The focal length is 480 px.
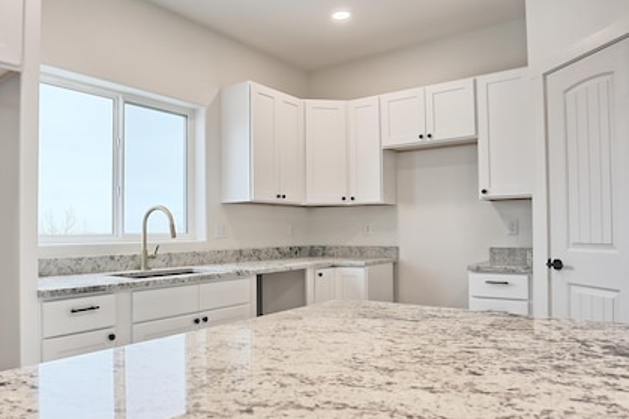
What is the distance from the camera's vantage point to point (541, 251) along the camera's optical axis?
3131 millimetres

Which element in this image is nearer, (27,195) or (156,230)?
(27,195)

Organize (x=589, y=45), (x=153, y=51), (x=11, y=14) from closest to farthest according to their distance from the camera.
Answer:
(x=11, y=14) → (x=589, y=45) → (x=153, y=51)

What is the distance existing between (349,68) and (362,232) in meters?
1.58

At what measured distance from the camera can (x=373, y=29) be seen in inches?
157

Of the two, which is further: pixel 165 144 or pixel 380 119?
pixel 380 119

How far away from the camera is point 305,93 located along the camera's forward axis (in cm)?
496

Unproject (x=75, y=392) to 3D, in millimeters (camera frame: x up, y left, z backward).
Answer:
(-268, 349, -662)

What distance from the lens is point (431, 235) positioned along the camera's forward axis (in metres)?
4.27

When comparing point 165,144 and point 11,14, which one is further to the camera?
point 165,144

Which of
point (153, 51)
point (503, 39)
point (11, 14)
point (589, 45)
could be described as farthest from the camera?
point (503, 39)

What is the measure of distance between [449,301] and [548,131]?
163 centimetres

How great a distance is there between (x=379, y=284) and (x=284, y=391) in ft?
11.3

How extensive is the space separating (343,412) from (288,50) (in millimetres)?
4122

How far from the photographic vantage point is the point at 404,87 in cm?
441

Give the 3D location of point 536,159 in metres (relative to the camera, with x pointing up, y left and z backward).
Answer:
(0.30, -1.35, -3.17)

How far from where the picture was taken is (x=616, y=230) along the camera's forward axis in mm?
2638

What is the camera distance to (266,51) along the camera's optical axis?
14.3ft

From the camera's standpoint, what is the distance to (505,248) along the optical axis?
393 cm

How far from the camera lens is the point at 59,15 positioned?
268 cm

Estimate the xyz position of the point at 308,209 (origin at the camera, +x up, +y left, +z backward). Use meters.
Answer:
(0.00, 0.07, -4.88)

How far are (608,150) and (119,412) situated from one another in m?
2.80

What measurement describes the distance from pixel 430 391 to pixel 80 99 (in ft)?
9.66
